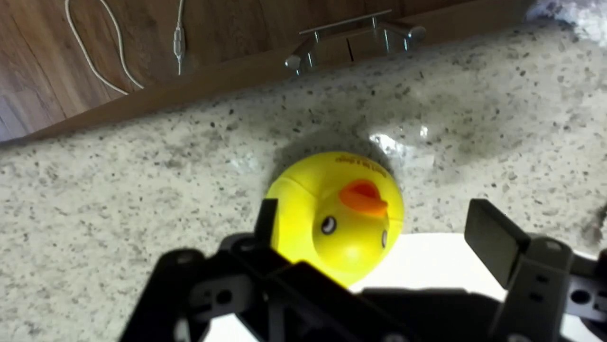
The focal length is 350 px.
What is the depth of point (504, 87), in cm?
16.9
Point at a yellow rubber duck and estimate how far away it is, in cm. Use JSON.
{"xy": [338, 224], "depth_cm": 14.7}
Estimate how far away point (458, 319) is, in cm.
8.6
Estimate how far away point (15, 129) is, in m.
1.177
